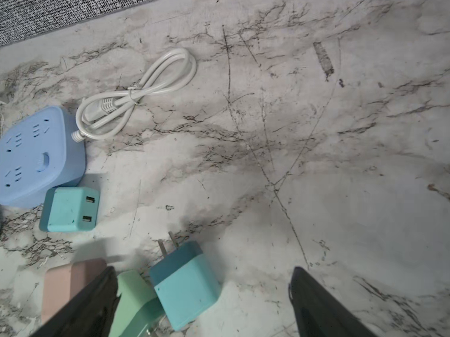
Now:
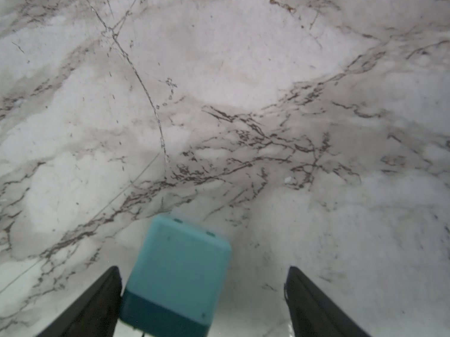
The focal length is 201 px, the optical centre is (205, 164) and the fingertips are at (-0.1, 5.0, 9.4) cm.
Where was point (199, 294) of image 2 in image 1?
out of view
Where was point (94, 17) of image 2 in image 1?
[259, 171]
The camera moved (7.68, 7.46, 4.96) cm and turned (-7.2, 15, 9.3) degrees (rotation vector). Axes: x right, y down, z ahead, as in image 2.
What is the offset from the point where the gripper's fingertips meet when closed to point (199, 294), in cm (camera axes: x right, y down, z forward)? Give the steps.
Match in image 1: out of view, so can't triangulate
Depth ~ 8.3 cm
Right of the camera ~ -0.2 cm
Down from the camera ~ 5.0 cm
From the fingertips = (right, down, depth) - fingertips = (-0.2, 5.0, 8.3) - (-0.1, 5.0, 9.4) = (-0.1, 0.0, -1.1) cm
Between the fingers? yes
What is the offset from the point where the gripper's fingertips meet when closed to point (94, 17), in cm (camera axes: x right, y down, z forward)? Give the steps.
Match in image 1: (259, 171)
Lens distortion: small
With the camera's turn undone = (259, 171) rotated by (7.2, -15, -9.3) degrees = (204, 141)
Parallax in y = 141 - 17 = 124 px
Pixels from centre = 141 - 164 = -23 px
Depth = (focal length * move down - pixels from centre * move ahead) / parallax = (201 * 7.46 - (-23) * 4.96) / 124 = (1499.46 - (-114.08)) / 124 = 1613.54 / 124 = 13.0 cm
Right of the camera ~ -7.2 cm
Down from the camera ~ -9.0 cm
From the fingertips = (right, down, depth) - fingertips = (-7.2, -9.0, 13.0) - (-0.1, 5.0, 9.4) = (-7.1, -14.0, 3.6) cm
Between the fingers? no
